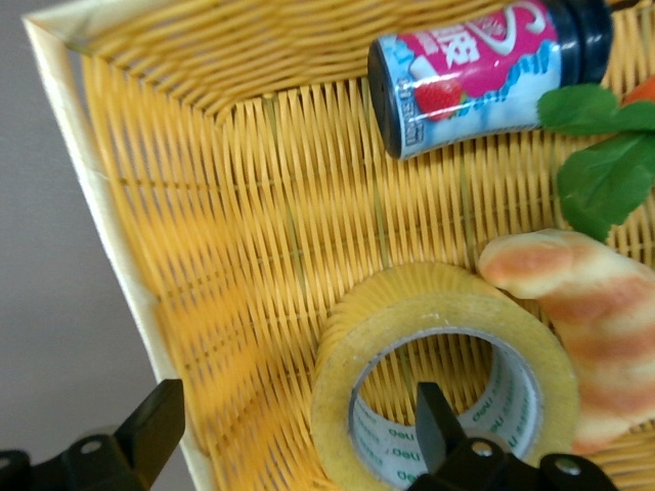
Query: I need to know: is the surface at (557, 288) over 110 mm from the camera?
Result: Yes
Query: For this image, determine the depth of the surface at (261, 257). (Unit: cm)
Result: The camera is 20.9 cm from the surface at (261, 257).
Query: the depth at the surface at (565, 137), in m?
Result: 0.189 m or so.
